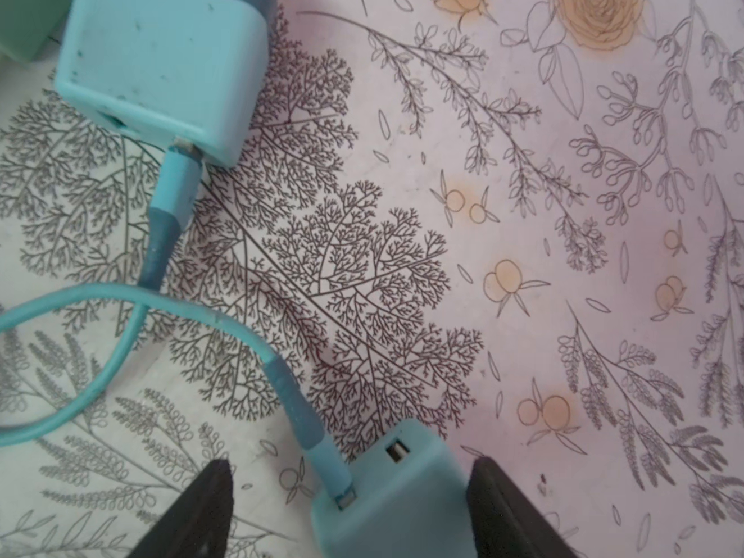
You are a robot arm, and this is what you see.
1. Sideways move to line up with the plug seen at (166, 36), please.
Left 4.1 cm.
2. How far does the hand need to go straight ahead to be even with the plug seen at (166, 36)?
4.0 cm.
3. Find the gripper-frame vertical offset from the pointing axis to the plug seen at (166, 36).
Up 9.3 cm.
